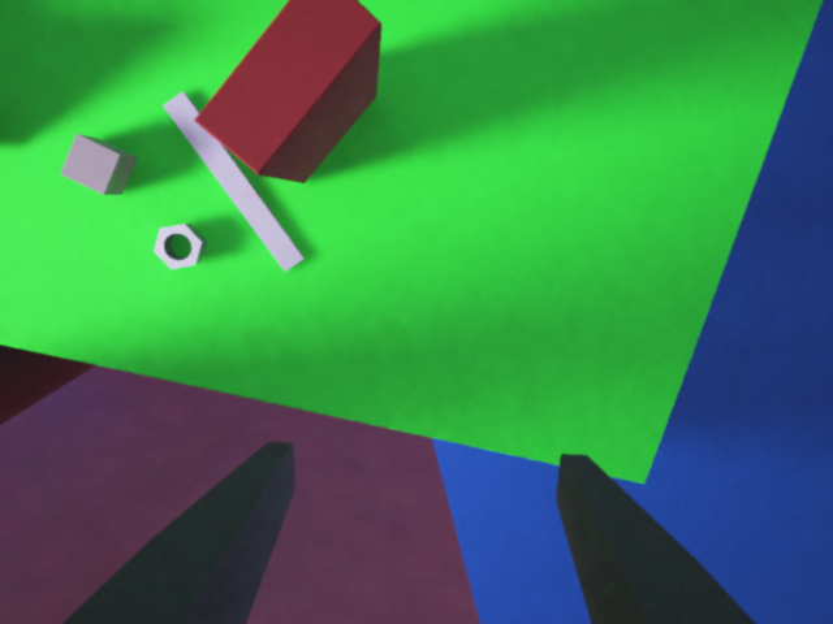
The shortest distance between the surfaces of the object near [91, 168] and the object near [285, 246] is 3.3cm.
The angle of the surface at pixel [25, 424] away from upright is 0 deg.
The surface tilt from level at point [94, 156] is 0 deg.
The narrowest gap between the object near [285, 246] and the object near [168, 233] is 2.9cm.
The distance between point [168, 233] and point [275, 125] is 17.3cm.
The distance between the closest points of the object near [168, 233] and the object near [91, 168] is 3.3cm.
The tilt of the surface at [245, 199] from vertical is 90 deg.
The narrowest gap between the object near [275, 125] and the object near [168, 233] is 6.6cm.
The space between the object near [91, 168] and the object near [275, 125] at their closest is 7.9cm.
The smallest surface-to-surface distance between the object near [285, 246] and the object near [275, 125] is 2.0cm.
